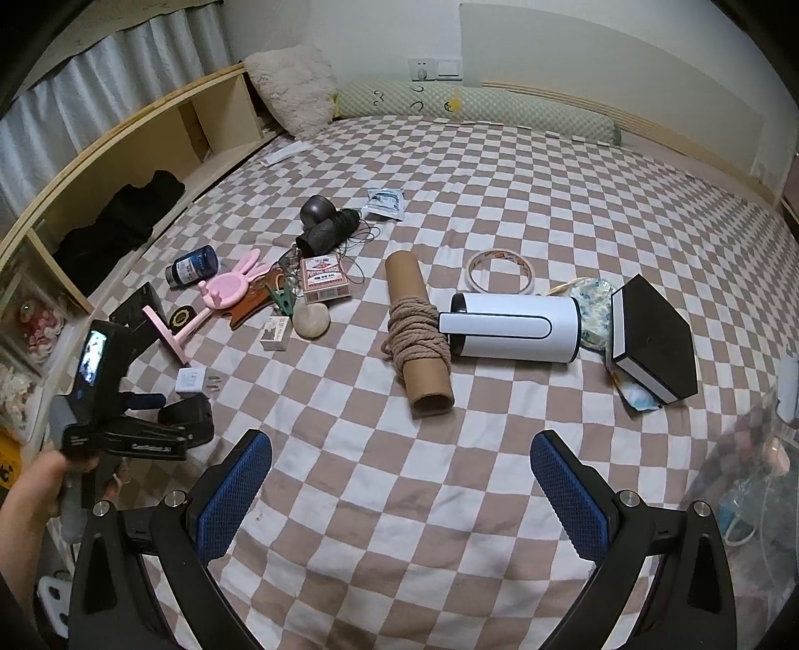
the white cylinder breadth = 6 centimetres
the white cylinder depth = 27 centimetres
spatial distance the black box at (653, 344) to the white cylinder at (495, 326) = 17 centimetres
